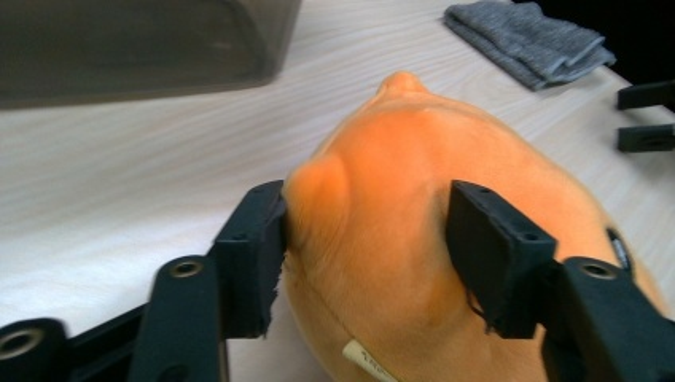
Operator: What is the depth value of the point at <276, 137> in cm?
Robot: 22.2cm
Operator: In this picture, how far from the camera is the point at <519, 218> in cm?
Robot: 7.6cm
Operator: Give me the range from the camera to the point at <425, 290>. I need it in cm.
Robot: 8.9cm
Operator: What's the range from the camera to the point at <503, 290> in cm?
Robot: 7.1cm
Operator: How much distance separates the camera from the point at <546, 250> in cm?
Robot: 6.8cm
